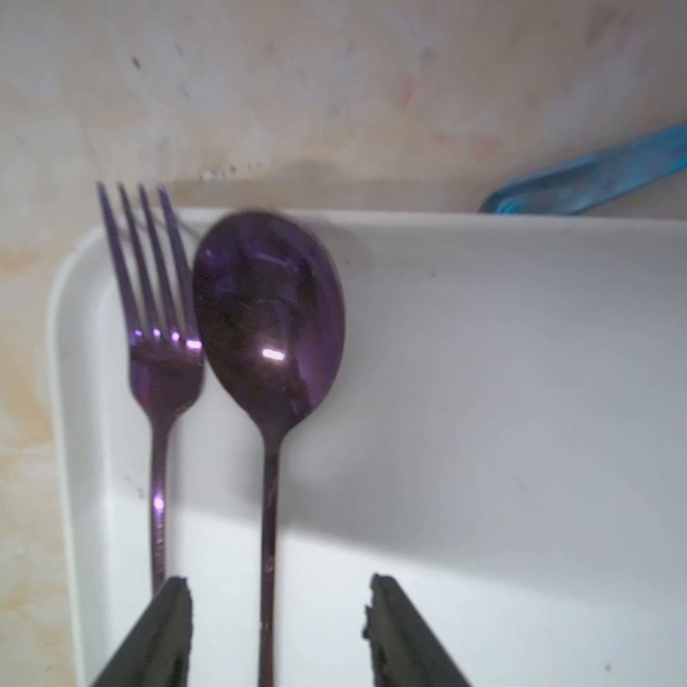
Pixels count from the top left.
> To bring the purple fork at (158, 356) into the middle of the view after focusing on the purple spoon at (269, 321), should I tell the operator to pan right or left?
left
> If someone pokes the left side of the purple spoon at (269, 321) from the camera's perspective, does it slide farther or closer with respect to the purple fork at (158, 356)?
farther
